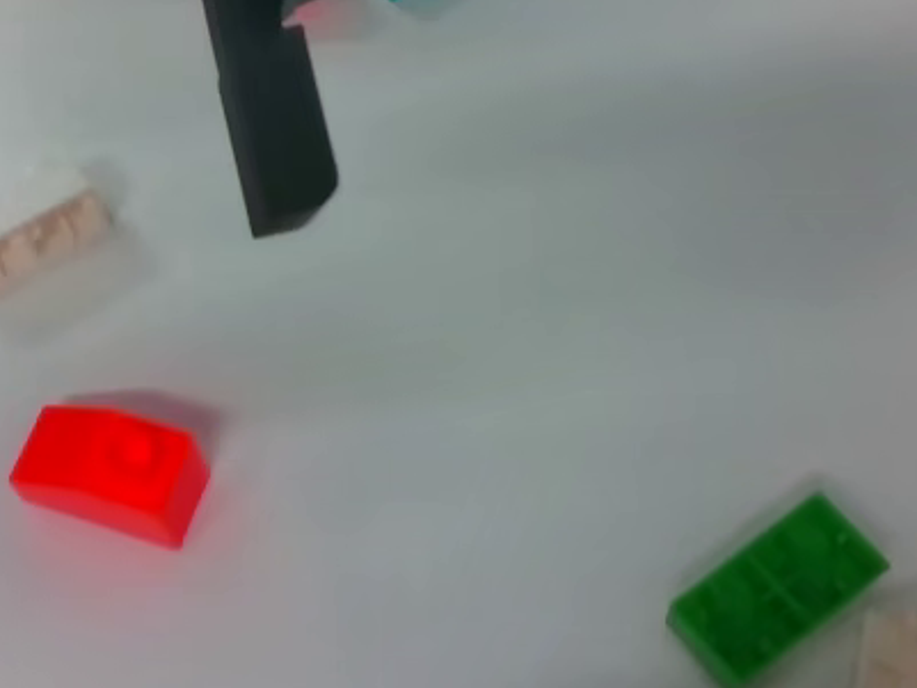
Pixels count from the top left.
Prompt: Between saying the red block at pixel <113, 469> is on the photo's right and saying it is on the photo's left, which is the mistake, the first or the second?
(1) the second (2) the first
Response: (2)

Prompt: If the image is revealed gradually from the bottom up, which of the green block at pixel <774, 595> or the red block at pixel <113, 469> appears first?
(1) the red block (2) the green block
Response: (2)

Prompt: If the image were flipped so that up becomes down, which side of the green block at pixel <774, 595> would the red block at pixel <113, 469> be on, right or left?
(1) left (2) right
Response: (1)

